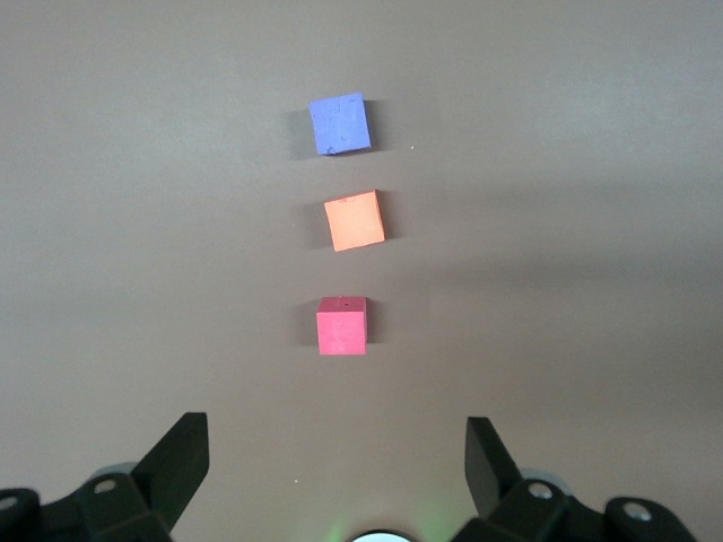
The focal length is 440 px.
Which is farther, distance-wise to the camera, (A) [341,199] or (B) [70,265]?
(B) [70,265]

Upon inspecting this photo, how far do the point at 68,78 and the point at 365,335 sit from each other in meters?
0.497

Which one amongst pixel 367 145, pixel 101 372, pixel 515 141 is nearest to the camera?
pixel 367 145

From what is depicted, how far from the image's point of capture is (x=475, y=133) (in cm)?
54.7

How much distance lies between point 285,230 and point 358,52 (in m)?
0.240

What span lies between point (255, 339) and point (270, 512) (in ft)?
0.995

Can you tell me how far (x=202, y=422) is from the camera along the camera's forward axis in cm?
14.8

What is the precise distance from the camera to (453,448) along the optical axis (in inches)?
26.13

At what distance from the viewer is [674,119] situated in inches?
21.03

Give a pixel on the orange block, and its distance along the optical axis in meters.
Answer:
(356, 220), 0.522 meters

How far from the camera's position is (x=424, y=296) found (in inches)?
23.78

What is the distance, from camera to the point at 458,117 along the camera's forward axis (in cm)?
54.3

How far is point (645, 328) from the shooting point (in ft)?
1.980

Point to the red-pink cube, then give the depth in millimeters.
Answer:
(341, 325), 558 millimeters

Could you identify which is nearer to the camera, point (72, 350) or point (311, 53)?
point (311, 53)

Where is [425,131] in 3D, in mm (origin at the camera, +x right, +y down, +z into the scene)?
(76, -181, 549)

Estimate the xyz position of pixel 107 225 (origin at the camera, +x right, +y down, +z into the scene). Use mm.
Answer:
(-351, -69, 594)

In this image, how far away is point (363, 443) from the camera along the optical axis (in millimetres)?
667

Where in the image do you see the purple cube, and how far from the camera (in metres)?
[340,123], 0.494 metres

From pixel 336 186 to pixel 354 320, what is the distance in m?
0.174
